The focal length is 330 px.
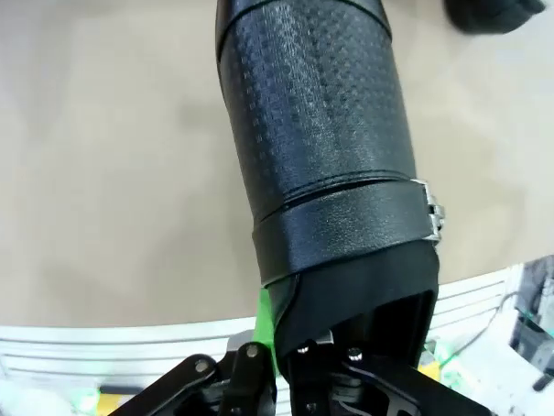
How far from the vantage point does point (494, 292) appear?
0.549 metres

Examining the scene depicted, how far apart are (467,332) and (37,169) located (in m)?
0.716

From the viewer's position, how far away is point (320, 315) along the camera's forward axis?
3.90 inches

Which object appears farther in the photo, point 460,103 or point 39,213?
point 460,103

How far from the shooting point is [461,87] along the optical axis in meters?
0.290

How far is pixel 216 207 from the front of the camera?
0.268 metres

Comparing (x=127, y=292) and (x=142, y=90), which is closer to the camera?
(x=142, y=90)

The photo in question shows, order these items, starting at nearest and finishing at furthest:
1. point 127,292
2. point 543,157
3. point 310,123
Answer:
point 310,123
point 127,292
point 543,157

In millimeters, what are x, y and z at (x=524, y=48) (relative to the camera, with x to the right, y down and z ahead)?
(307, -202, 298)

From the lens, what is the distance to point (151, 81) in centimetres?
23.2

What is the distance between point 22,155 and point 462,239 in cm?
44.5

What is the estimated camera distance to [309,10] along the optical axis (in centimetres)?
10.3

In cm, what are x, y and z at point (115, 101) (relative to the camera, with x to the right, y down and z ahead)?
(-12.5, -8.4, 23.0)

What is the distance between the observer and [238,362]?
10.2 cm

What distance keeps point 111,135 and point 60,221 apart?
0.284ft

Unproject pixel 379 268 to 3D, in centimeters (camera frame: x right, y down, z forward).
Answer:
(3.1, 1.8, 9.6)

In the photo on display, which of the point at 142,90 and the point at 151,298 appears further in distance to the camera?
the point at 151,298

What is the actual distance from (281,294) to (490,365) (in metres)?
0.589

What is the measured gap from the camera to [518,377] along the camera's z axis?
0.409 meters

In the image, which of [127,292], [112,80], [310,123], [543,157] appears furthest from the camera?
[543,157]

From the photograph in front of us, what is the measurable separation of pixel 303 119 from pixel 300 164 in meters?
0.015

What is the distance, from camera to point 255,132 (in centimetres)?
11.0

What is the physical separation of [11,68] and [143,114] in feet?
0.447
